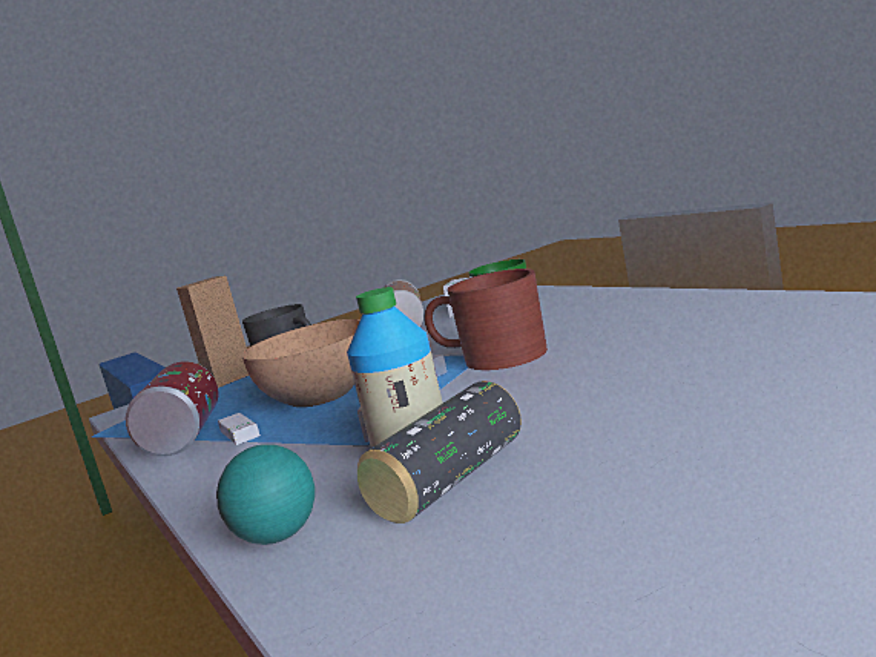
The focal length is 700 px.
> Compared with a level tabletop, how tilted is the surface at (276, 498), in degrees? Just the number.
77
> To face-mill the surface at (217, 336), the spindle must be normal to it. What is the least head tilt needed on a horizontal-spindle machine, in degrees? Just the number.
0
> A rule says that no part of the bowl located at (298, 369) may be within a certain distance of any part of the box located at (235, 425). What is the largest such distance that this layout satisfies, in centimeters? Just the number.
3.3
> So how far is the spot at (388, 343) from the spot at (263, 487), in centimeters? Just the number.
14.6
